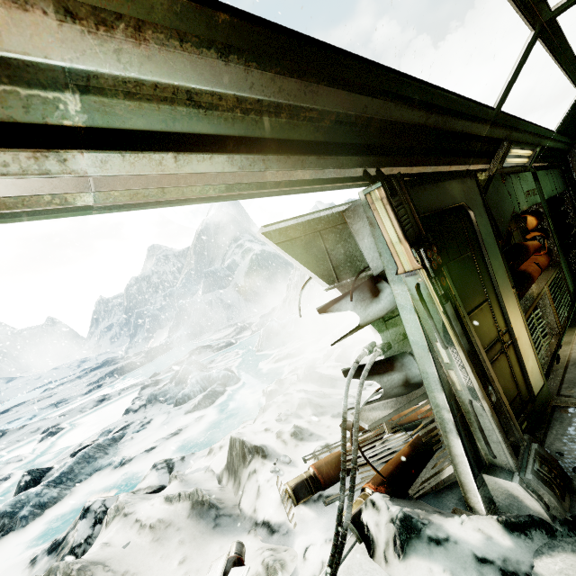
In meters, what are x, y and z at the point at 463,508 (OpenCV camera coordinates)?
(1.44, 1.80, 2.36)

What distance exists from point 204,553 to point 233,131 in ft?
14.3

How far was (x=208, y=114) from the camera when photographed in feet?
3.56

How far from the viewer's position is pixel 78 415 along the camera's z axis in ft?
56.1

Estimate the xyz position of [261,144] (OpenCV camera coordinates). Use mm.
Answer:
(-120, -650, 1305)

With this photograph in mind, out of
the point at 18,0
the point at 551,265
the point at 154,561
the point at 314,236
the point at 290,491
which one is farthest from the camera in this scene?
the point at 551,265

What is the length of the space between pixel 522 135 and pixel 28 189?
5.29 m

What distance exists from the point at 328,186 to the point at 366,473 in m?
3.29

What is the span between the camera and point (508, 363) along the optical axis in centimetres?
286

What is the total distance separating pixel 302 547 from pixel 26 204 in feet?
11.5

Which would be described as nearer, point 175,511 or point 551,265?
point 175,511

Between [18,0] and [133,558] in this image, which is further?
[133,558]

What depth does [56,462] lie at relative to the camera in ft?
31.1

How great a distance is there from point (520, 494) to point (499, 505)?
27 centimetres

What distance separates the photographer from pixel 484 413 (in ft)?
6.72

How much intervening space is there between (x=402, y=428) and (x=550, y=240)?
184 inches

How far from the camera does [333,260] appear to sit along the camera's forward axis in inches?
102

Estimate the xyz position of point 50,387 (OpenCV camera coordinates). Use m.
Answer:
(-31.21, 13.09, 37.91)

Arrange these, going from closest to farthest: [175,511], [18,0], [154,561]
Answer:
[18,0] < [154,561] < [175,511]

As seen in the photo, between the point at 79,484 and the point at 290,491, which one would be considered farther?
the point at 79,484

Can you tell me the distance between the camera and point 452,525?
2150mm

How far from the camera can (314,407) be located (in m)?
5.07

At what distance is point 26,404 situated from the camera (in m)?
28.9
